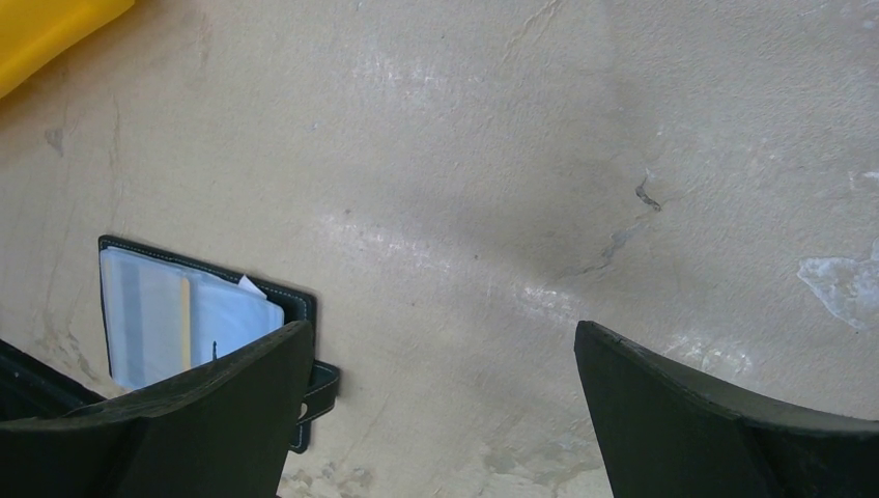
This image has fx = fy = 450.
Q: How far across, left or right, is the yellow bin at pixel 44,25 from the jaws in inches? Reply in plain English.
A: Approximately 7.4 inches left.
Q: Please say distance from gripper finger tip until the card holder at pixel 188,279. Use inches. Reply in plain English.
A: Estimated at 7.2 inches.
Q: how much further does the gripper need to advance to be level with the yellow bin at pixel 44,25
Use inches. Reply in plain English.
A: I'd say 5.5 inches.
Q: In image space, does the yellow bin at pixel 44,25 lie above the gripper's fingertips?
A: Yes.
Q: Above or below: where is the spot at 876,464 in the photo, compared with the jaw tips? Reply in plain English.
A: In the photo, the spot at 876,464 is below the jaw tips.
